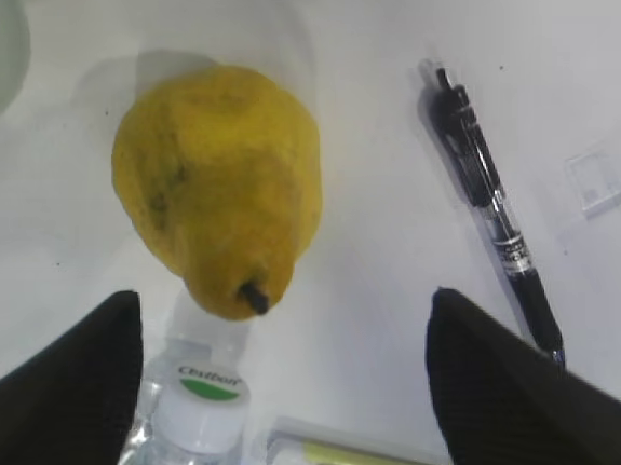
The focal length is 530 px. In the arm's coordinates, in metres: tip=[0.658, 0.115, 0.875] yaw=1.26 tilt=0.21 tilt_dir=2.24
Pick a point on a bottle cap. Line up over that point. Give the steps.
Bottle cap: pixel (205, 399)
Spot straight below the gripper: (280, 308)
Gap right in the picture ≈ -0.020 m
Gap up in the picture ≈ -0.053 m
Picture right, in the arm's axes = (cos(yaw), sin(yaw)) = (cos(1.26), sin(1.26)) = (0.306, 0.952)
Picture up, in the arm's axes = (-sin(yaw), cos(yaw)) = (-0.952, 0.306)
Move = gap right · picture right + gap up · picture up = -0.020 · (0.306, 0.952) + (-0.053) · (-0.952, 0.306) = (0.044, -0.035) m
New position = tip + move = (0.658, 0.115) + (0.044, -0.035) = (0.702, 0.080) m
Length of the move = √(0.044² + (-0.035)²) = 0.056 m
Already lined up (within 0.02 m)? 0.056 ≥ 0.02, so no
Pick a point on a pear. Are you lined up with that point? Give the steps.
Pear: pixel (216, 185)
Spot straight below the gripper: (280, 308)
Gap right in the picture ≈ -0.015 m
Gap up in the picture ≈ 0.029 m
Picture right, in the arm's axes = (cos(yaw), sin(yaw)) = (cos(1.26), sin(1.26)) = (0.306, 0.952)
Picture up, in the arm's axes = (-sin(yaw), cos(yaw)) = (-0.952, 0.306)
Move = gap right · picture right + gap up · picture up = -0.015 · (0.306, 0.952) + 0.029 · (-0.952, 0.306) = (-0.032, -0.005) m
New position = tip + move = (0.658, 0.115) + (-0.032, -0.005) = (0.626, 0.110) m
Length of the move = √((-0.032)² + (-0.005)²) = 0.032 m
Lined up (within 0.02 m)? 0.032 ≥ 0.02, so no
